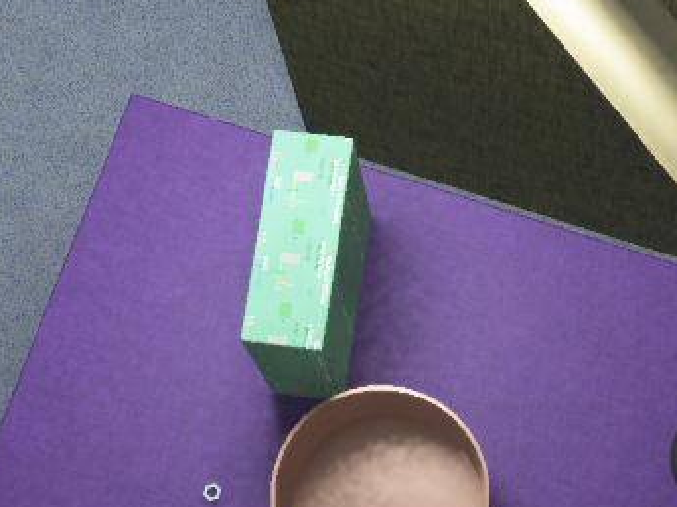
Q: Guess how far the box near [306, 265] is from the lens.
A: 1.31 metres.
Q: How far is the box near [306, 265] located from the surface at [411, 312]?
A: 0.21 metres.
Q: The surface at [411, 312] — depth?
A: 1.51 metres.
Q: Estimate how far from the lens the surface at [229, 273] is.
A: 1.53 metres.
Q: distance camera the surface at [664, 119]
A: 0.99 metres.
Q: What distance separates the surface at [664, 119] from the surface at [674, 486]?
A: 0.54 metres.
